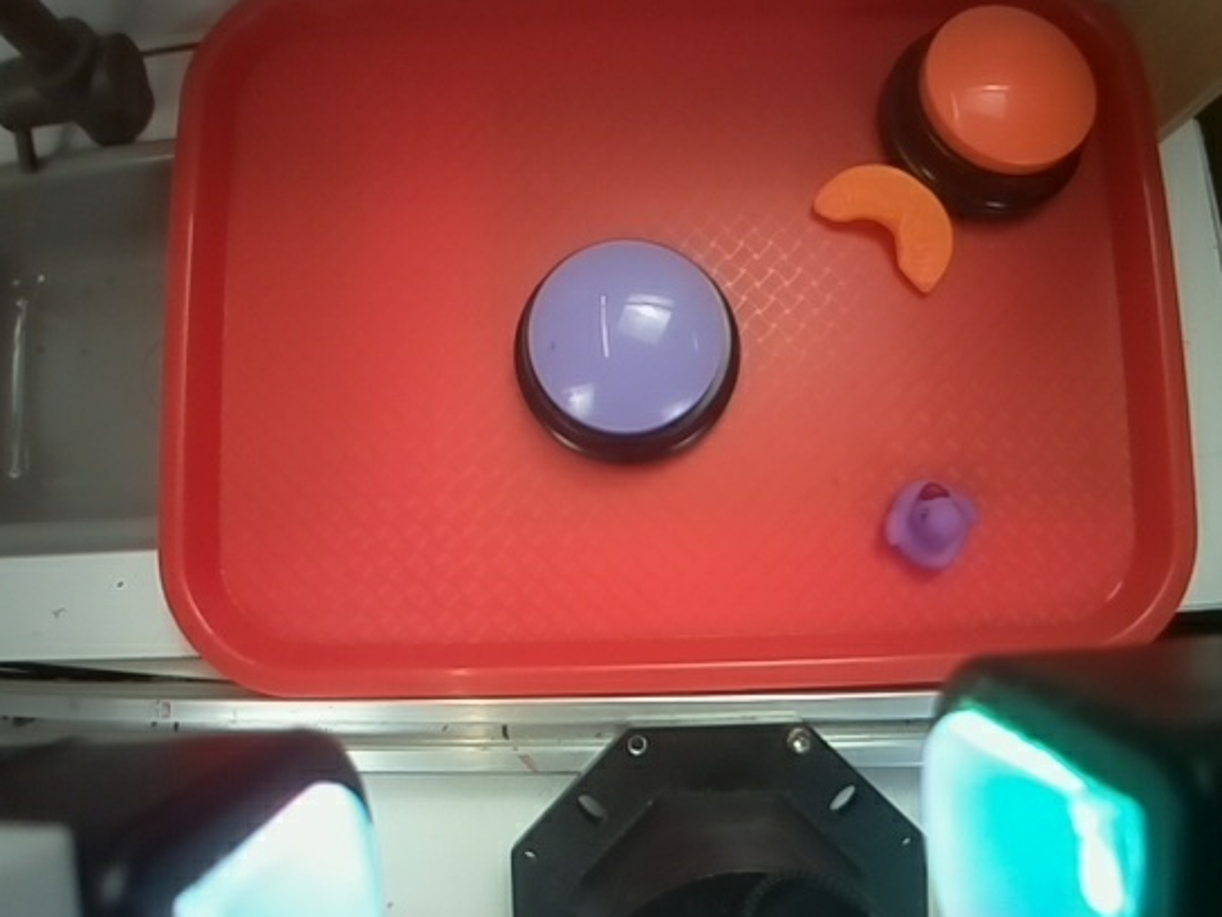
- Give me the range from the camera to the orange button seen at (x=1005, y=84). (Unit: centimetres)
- 27.4 centimetres
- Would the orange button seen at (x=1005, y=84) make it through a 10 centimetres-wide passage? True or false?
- true
